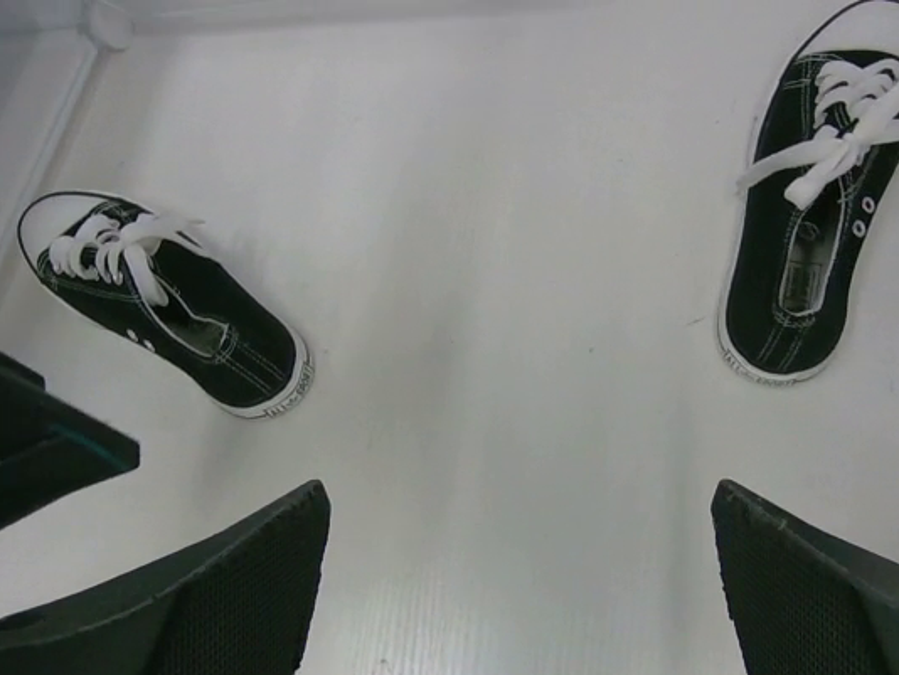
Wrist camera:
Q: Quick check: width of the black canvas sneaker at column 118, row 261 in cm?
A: 7.0 centimetres
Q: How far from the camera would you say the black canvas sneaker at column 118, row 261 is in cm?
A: 37.3 centimetres
